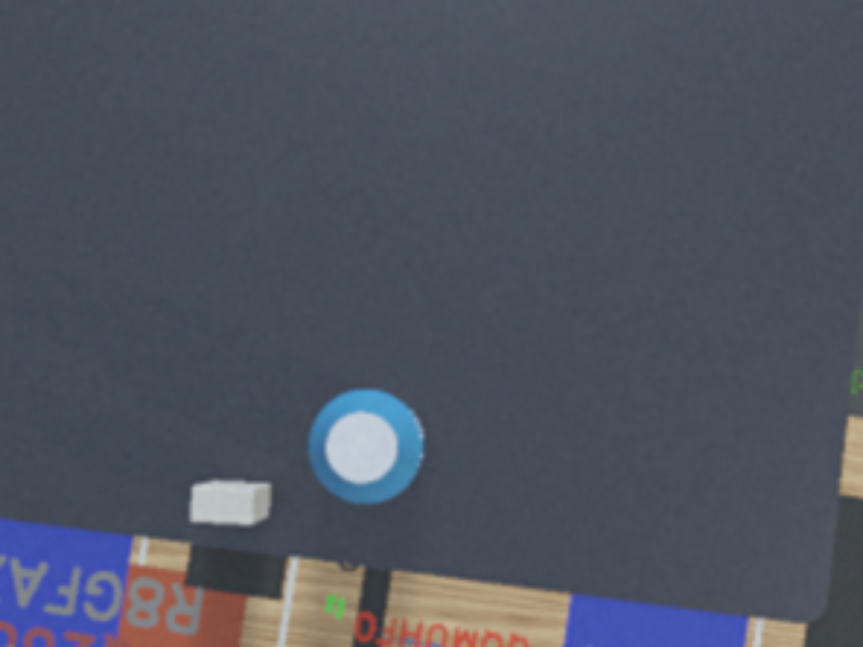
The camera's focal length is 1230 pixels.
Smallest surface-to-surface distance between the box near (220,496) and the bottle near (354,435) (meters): 0.032
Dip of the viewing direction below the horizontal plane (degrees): 85
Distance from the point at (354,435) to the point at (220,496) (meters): 0.091
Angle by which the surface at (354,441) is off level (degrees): 0
